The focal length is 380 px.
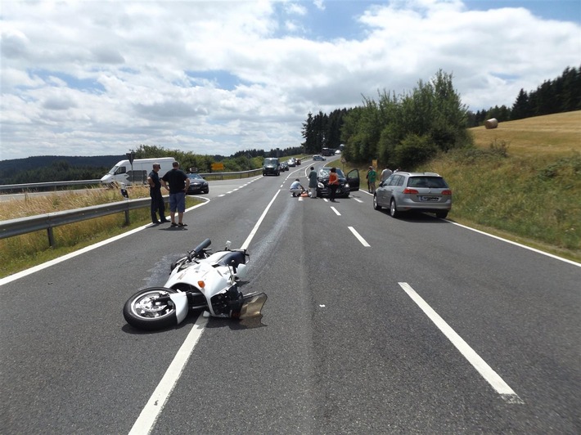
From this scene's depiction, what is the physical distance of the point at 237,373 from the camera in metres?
3.37

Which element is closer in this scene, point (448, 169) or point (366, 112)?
point (448, 169)

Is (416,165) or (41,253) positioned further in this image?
(416,165)

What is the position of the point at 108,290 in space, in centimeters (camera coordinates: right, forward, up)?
(-271, 566, -109)

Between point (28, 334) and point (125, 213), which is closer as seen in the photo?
point (28, 334)

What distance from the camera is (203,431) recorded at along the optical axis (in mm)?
2605

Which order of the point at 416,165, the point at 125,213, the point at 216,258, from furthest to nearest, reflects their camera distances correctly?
the point at 416,165 → the point at 125,213 → the point at 216,258

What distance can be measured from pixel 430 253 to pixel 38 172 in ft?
166

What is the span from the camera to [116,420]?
8.97ft

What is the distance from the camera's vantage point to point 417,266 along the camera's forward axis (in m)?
7.14

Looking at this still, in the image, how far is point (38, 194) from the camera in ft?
68.3

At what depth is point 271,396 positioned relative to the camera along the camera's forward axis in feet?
9.90

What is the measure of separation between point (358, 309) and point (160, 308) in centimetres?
245

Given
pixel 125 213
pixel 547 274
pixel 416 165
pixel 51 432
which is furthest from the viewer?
pixel 416 165

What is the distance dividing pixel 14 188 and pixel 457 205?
29.8m

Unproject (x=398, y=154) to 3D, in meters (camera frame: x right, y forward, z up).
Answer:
(10.13, 35.88, 5.97)

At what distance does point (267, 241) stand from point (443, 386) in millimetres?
6711

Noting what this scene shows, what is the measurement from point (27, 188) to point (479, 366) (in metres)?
29.5

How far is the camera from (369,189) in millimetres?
27281

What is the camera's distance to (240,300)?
4586 millimetres

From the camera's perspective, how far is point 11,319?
15.1 ft

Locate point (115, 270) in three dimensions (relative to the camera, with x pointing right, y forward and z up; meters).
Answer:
(-3.12, 6.81, -0.94)

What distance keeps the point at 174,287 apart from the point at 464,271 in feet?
16.5
